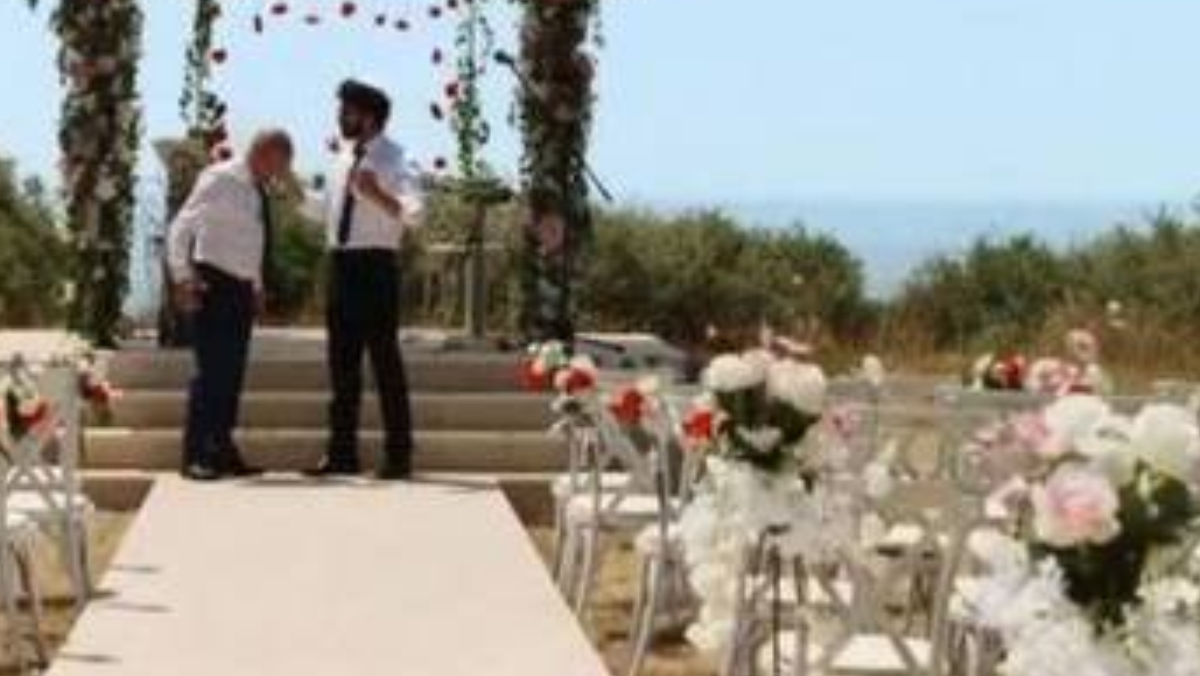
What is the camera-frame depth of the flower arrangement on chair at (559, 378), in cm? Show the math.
Edges: (552, 342), (552, 425)
Physical size across the line of sight: about 28.1 cm
Size in the image = 425 - 342 = 83 px
Focal length: about 2660 px
Depth = focal length * physical size / size in the image = 2660 * 28.1 / 83 = 900.6 cm
